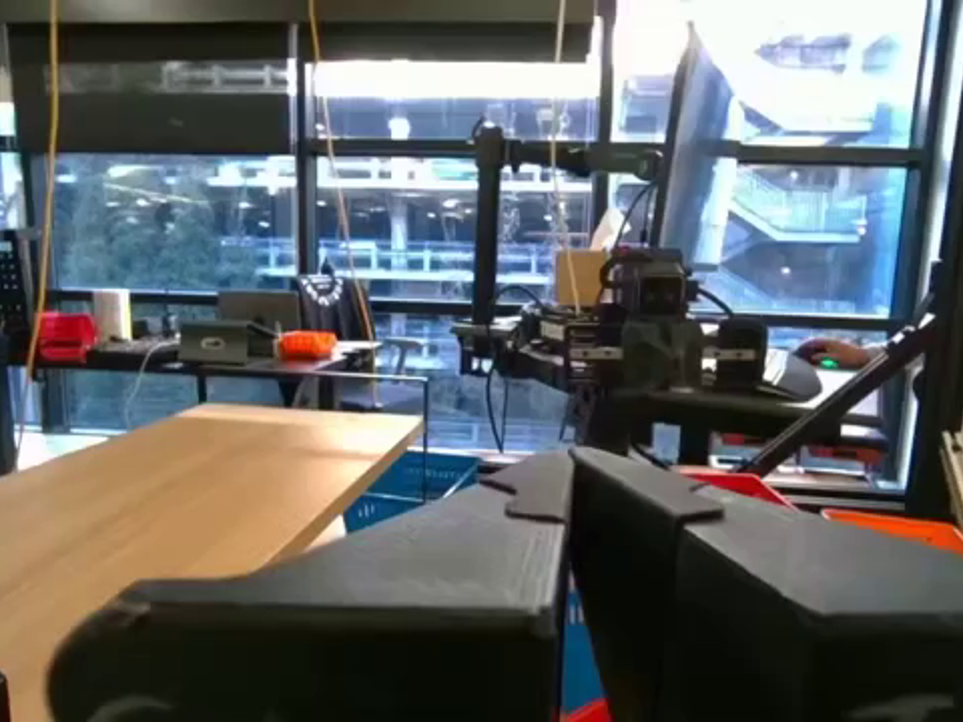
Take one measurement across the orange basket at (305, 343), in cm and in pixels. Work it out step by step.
Real size: about 22.3 cm
Edges: (279, 344), (336, 344)
Size in pixels = 336 - 279 = 57 px
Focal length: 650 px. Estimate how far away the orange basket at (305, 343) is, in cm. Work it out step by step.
Depth = focal length * real size / size in pixels = 650 * 22.3 / 57 = 254.3 cm
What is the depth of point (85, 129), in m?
2.990
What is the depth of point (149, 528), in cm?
31.2
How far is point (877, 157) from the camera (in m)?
2.905
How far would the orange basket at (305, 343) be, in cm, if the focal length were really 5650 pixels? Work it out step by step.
Depth = focal length * real size / size in pixels = 5650 * 22.3 / 57 = 2210.4 cm
